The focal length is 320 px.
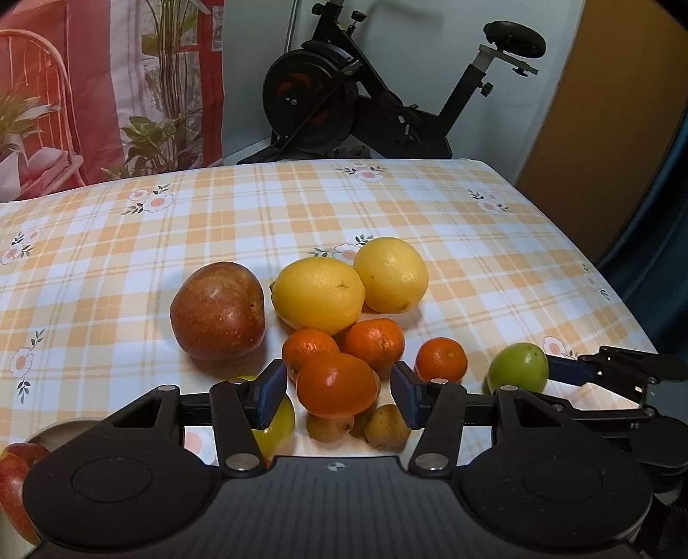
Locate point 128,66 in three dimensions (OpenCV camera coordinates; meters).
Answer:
(-0.456, -0.493, 0.459)

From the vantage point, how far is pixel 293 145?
1.34m

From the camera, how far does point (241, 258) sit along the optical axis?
0.28 metres

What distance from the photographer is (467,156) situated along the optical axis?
4.006ft

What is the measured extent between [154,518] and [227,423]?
37mm

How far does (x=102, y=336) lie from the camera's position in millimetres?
203

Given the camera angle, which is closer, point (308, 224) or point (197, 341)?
point (197, 341)

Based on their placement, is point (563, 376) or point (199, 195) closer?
point (563, 376)

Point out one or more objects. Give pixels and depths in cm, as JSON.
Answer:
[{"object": "mandarin", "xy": [337, 385], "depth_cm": 15.5}, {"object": "red apple", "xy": [217, 311], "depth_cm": 17.7}, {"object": "checked tablecloth", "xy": [387, 206], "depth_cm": 36.1}]

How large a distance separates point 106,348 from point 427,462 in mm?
238

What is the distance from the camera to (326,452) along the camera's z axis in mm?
180

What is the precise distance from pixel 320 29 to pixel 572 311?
1238mm

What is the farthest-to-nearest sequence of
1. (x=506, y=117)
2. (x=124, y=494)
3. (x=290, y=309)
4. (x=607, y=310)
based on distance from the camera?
(x=506, y=117) > (x=607, y=310) > (x=290, y=309) > (x=124, y=494)

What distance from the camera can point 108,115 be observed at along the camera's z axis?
1.590 feet

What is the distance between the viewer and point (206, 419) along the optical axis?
0.307 ft

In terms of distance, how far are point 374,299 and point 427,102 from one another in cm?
127.5

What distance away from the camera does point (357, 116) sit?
1134 millimetres

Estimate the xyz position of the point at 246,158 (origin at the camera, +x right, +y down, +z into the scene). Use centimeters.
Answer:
(-39.9, -58.5, 129.1)
